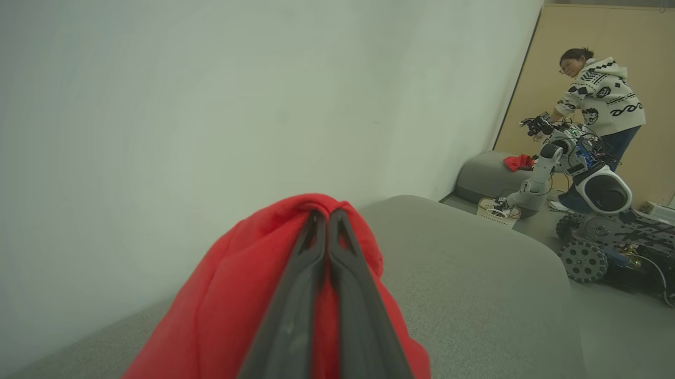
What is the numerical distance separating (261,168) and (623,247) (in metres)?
1.538

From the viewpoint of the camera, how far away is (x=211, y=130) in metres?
0.324

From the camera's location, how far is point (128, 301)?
0.340 meters

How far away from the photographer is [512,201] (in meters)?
1.323

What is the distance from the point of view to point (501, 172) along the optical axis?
149.8 centimetres

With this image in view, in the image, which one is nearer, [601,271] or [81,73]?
[81,73]

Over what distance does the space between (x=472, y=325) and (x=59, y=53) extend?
535 millimetres

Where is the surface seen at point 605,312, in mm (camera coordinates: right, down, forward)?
(1024, 400, 940)

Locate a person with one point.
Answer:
[601,105]

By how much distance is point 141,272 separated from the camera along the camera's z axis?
340 millimetres

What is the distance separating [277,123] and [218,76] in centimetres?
10.4

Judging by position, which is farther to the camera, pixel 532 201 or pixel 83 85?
pixel 532 201

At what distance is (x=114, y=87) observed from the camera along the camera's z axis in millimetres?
241

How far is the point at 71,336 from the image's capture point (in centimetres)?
30.2

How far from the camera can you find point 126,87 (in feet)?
0.810

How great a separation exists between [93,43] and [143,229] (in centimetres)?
20.5

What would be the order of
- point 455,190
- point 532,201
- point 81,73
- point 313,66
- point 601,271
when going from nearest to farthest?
1. point 81,73
2. point 313,66
3. point 601,271
4. point 532,201
5. point 455,190

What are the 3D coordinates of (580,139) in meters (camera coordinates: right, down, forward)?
(1.022, -0.296, 1.056)
